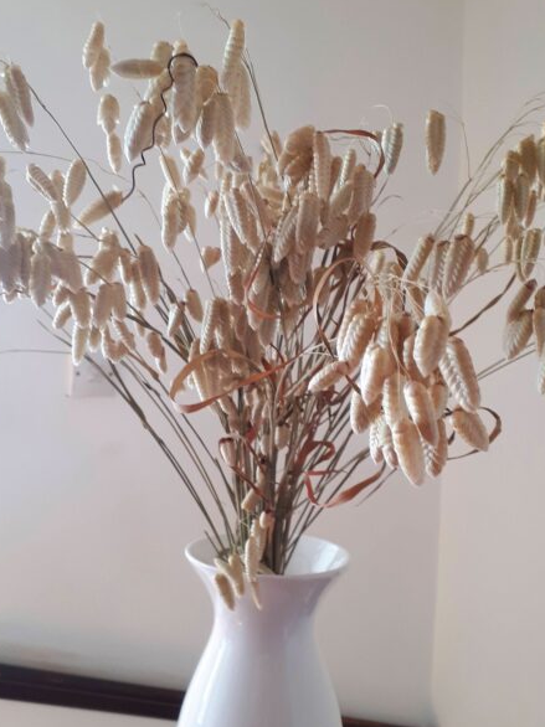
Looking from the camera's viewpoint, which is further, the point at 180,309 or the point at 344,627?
the point at 344,627

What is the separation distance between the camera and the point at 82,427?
1.45 meters

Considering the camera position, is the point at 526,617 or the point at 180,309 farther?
the point at 526,617

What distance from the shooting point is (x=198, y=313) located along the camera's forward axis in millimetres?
797

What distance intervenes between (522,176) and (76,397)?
963 mm

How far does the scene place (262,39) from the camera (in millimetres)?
1631

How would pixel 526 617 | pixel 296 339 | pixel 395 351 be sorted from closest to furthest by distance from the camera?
pixel 395 351, pixel 296 339, pixel 526 617

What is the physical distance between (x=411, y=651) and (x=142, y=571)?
2.56ft

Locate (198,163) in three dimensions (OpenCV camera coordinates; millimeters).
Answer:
(-69, -184, 767)

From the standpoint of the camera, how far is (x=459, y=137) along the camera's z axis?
1912 mm

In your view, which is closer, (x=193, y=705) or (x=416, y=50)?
(x=193, y=705)

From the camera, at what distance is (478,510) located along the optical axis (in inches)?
73.4

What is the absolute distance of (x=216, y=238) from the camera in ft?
5.16

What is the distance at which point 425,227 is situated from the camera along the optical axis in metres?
1.88

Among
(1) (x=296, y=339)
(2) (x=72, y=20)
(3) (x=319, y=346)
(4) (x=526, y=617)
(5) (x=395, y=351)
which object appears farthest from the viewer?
(4) (x=526, y=617)

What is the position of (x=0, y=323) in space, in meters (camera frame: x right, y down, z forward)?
(-0.45, -0.07, 1.36)

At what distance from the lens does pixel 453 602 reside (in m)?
1.93

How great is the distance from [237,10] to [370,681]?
4.82ft

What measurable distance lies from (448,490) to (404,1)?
43.3 inches

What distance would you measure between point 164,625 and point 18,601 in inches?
11.5

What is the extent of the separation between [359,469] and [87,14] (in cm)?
102

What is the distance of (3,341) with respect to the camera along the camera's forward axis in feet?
4.47

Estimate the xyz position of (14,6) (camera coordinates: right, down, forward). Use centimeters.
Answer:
(-41, -57, 135)
